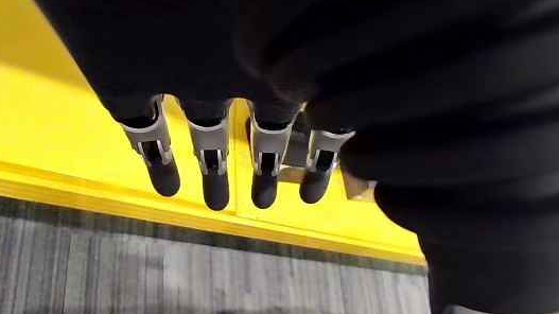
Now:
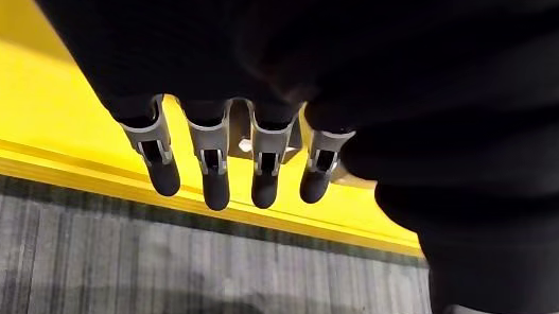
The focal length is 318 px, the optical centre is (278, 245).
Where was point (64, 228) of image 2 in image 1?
[92, 251]
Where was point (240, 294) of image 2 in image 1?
[260, 308]
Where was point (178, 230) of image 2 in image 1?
[199, 249]
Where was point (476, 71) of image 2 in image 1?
on the gripper
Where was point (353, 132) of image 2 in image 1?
on the gripper
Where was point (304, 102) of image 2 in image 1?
on the gripper
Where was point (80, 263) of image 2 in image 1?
[108, 285]
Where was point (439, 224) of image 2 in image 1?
on the gripper
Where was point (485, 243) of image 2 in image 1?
on the gripper
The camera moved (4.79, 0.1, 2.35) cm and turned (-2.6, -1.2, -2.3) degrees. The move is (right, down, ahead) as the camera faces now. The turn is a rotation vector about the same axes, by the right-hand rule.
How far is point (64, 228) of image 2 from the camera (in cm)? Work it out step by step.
Same point in image 1: (92, 251)
Lens distortion: small
Corrected for the turn = (92, 251) rotated by (2.6, 1.2, 2.3) degrees = (101, 229)
Shift in x = 101 - 64 = 37 px
Pixels from centre = 101 - 278 = -177 px
Depth = (focal length * move right - pixels from centre * move ahead) / shift = (318 * 4.79 - (-177) * 2.35) / 37 = (1523.22 - (-415.95)) / 37 = 1939.17 / 37 = 52.4 cm
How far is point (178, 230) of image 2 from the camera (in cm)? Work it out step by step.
Same point in image 1: (199, 249)
Lens distortion: small
Corrected for the turn = (199, 249) rotated by (2.6, 1.2, 2.3) degrees = (206, 232)
Shift in x = 206 - 178 = 28 px
Pixels from centre = 206 - 278 = -72 px
Depth = (focal length * move right - pixels from centre * move ahead) / shift = (318 * 4.79 - (-72) * 2.35) / 28 = (1523.22 - (-169.2)) / 28 = 1692.42 / 28 = 60.4 cm
